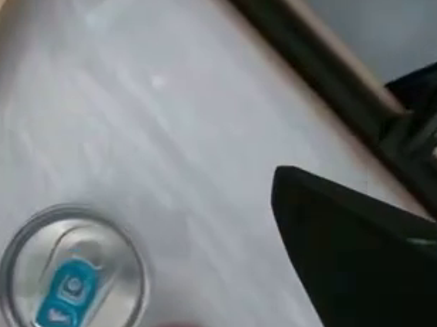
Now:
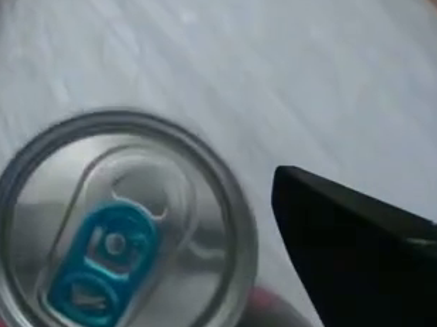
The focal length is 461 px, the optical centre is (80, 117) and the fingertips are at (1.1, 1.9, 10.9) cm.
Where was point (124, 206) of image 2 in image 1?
[78, 262]
